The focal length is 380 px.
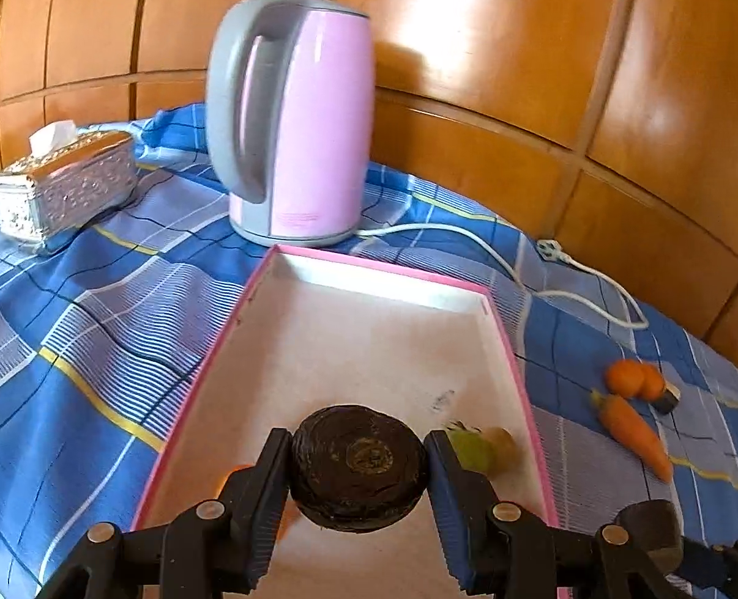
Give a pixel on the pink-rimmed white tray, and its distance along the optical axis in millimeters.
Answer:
(360, 330), 275 millimeters

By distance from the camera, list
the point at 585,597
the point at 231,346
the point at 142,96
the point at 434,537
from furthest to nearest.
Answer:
the point at 142,96
the point at 231,346
the point at 434,537
the point at 585,597

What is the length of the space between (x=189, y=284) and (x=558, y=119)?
476mm

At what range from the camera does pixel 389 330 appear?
28.1 cm

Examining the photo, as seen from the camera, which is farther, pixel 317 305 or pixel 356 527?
pixel 317 305

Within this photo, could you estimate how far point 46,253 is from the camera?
287mm

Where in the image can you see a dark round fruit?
(358, 467)

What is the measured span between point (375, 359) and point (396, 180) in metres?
0.315

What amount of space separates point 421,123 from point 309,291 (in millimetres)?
313

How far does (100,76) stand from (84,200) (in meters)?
0.460

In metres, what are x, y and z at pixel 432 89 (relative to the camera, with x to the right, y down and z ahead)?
(0.085, -0.282, 0.443)

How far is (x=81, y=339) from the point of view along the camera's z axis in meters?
0.200

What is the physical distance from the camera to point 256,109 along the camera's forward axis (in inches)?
10.79

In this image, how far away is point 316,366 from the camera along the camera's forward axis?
237 mm

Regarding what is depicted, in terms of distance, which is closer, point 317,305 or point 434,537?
point 434,537

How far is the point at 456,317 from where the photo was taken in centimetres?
31.0

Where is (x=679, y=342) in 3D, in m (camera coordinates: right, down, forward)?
(0.462, 0.048, 0.415)

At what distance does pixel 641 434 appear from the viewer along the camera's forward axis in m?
0.226

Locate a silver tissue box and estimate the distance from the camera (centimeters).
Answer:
(67,189), 28.8 centimeters

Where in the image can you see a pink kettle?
[293,128]

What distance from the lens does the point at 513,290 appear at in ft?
1.150
